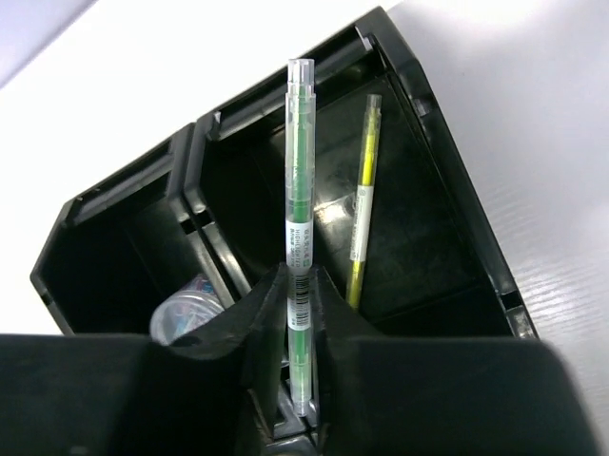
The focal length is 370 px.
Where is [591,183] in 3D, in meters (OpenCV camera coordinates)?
(0.155, -0.023, 0.206)

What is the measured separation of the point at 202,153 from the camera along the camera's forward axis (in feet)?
0.637

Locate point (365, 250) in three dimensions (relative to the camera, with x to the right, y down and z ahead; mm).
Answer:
(34, 16, 242)

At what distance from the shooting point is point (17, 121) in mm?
284

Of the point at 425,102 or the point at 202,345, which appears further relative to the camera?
the point at 425,102

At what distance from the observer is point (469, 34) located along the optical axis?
0.203 metres

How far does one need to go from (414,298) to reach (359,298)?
36 mm

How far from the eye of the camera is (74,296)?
229 millimetres

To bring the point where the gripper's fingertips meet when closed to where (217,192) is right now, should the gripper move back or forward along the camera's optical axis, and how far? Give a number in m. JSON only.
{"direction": "forward", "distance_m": 0.043}

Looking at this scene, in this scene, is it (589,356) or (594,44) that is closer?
(594,44)

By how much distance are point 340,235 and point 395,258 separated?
39mm

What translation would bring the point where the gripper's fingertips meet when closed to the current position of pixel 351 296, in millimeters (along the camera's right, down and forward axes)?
(31, 29, 100)

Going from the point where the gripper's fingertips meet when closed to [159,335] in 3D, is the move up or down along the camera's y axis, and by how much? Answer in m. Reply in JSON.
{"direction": "down", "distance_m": 0.050}

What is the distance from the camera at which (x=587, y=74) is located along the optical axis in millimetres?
194

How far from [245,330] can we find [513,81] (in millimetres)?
202

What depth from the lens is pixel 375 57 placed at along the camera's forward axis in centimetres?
18.7

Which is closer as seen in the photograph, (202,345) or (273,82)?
(202,345)

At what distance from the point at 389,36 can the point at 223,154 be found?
0.107 metres

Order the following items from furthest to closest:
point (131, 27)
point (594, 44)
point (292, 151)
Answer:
point (131, 27) → point (594, 44) → point (292, 151)

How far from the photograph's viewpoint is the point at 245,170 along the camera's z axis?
0.755 ft

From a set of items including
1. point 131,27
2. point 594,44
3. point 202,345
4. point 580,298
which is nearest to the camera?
point 202,345

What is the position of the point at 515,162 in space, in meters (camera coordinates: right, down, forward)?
(0.116, -0.036, 0.213)

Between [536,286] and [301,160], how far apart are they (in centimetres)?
18.2

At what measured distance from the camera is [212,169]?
0.196 meters

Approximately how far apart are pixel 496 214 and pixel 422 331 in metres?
0.083

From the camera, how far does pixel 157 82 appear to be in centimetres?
25.1

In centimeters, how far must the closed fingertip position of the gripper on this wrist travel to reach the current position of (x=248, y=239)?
6.0
